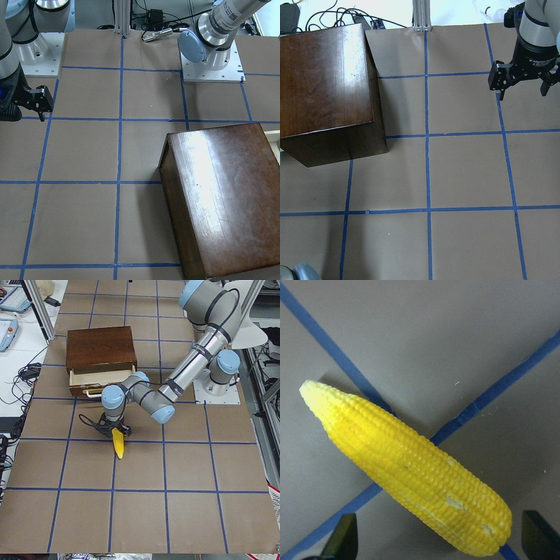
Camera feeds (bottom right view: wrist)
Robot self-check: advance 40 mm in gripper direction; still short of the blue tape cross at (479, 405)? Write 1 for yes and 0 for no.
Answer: 1
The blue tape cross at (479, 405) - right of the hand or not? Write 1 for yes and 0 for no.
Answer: 1
